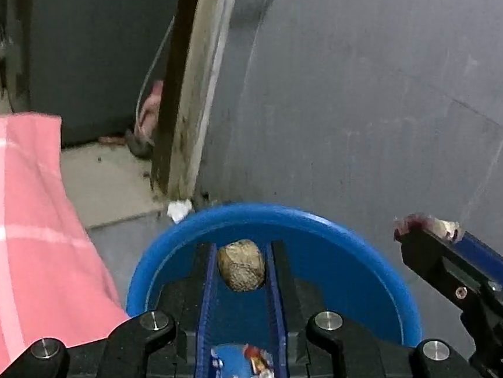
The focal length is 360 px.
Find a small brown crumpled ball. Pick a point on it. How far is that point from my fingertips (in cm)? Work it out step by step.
Where the fingertips would meet: pixel (236, 253), depth ≈ 13.1 cm
Small brown crumpled ball: pixel (242, 263), depth ≈ 11.6 cm
Forward = object depth - fingertip depth = 11.6 - 13.1 = -1.5 cm
Right of the fingertips ≈ 0.2 cm
Down from the fingertips ≈ 0.0 cm
Straight-line distance = √(forward² + right² + down²) = √((-1.5)² + 0.2² + 0.0²) = 1.5 cm
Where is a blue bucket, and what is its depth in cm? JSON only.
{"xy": [374, 268], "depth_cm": 34.9}
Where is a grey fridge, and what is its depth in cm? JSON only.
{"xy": [95, 0], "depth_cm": 89.4}
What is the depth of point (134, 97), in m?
1.165
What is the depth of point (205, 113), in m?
0.890
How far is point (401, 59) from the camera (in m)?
0.566
